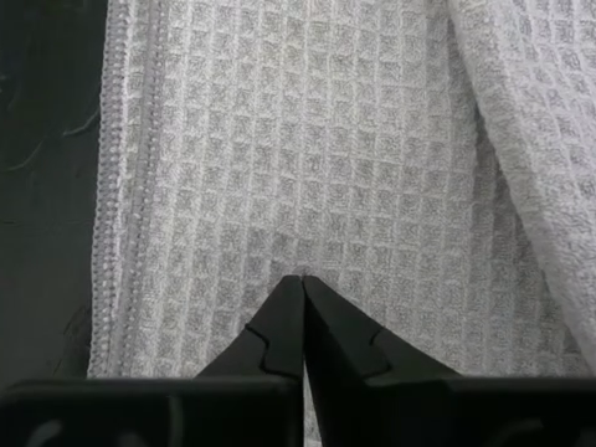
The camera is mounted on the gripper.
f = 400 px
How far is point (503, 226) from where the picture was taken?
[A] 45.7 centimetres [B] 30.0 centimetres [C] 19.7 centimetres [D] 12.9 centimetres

D

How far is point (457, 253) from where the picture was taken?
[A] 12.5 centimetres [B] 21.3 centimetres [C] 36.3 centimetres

A

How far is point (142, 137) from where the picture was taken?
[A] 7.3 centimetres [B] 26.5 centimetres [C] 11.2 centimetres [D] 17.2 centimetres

C

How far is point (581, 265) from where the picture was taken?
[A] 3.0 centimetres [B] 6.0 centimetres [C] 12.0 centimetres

C

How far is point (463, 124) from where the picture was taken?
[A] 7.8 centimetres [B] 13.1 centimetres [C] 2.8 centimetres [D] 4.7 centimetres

B

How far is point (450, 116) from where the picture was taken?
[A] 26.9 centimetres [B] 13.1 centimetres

B

